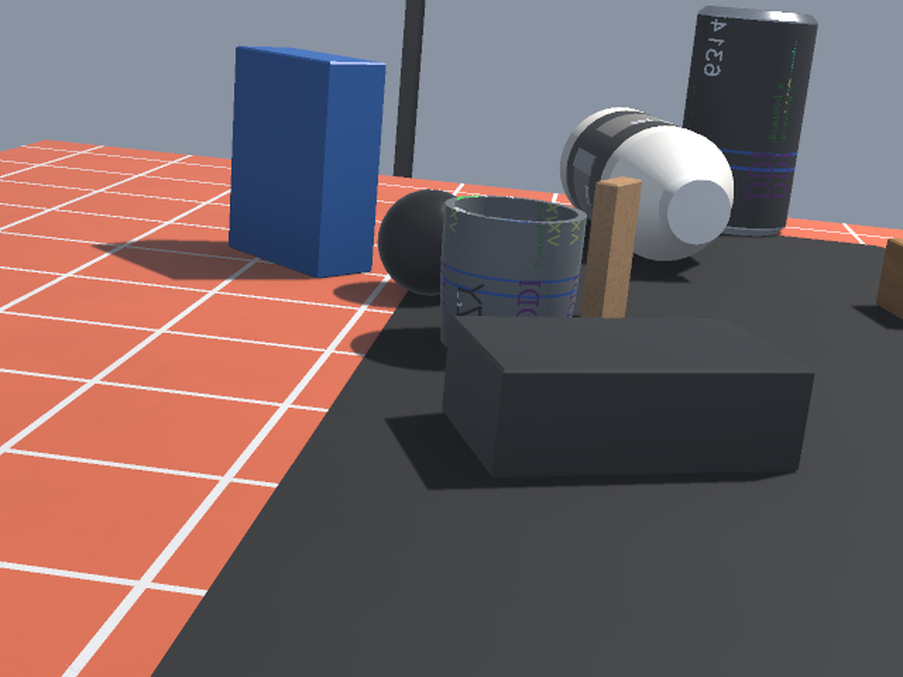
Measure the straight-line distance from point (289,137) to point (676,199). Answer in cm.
18 centimetres
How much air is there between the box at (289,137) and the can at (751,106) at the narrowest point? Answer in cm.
24 centimetres
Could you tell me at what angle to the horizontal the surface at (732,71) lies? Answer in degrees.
90°
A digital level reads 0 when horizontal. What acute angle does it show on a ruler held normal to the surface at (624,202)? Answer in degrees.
0°
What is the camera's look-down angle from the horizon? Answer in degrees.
16°
